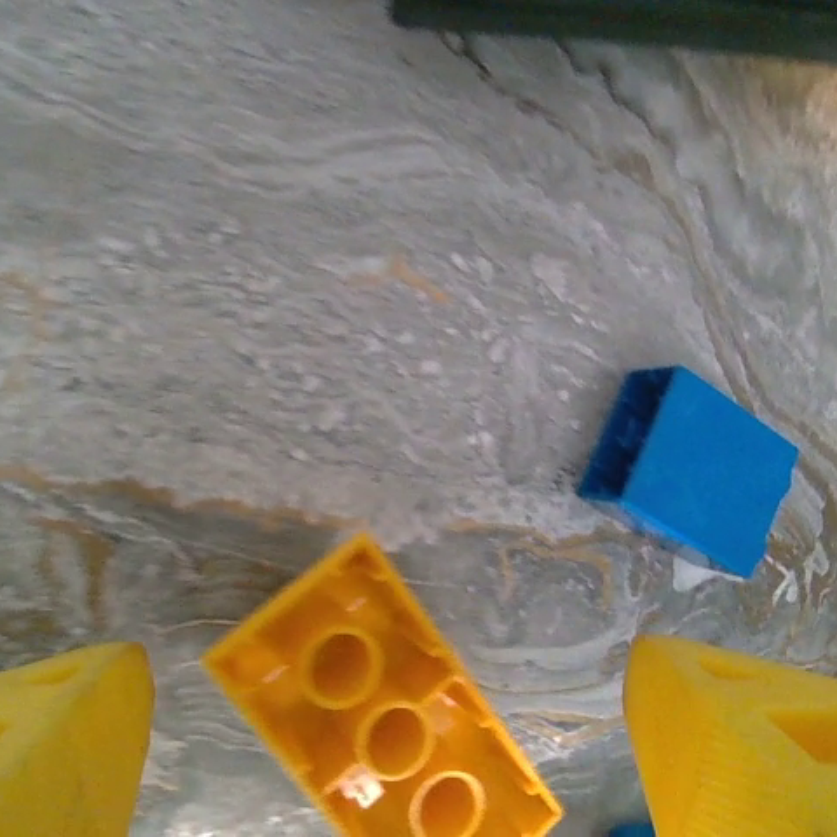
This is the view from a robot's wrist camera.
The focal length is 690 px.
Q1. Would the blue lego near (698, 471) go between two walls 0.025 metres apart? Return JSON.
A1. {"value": false}

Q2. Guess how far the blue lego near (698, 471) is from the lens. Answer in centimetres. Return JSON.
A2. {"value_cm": 14.0}

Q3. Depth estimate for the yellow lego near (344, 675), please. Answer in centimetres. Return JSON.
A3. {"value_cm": 11.0}

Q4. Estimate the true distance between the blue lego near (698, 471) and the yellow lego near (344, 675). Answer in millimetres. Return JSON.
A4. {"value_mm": 83}

